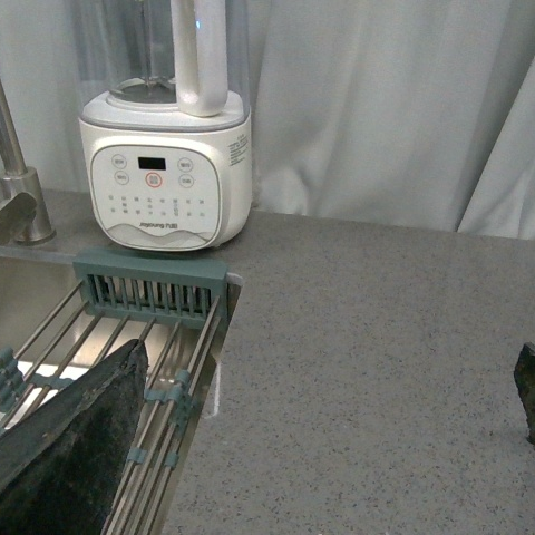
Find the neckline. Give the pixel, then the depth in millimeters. Not found
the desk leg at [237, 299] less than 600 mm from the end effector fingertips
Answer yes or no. Not found
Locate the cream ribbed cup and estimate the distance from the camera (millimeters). Not in the image
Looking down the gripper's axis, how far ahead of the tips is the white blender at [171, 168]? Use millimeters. Approximately 400 mm
